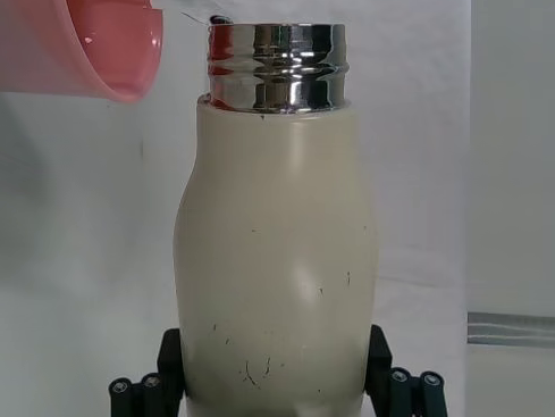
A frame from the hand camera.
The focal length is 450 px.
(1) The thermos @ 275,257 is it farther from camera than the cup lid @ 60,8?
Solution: yes
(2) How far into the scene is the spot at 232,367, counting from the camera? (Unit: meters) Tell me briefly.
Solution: Around 0.143 m.
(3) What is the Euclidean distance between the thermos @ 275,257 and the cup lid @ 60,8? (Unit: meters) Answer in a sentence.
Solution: I'd say 0.086 m.
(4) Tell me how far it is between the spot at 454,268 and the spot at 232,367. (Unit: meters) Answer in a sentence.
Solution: It comes to 0.438 m.
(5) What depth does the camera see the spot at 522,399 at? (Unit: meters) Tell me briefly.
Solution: 0.744 m.
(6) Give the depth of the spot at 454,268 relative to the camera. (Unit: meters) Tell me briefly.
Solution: Somewhere near 0.523 m.
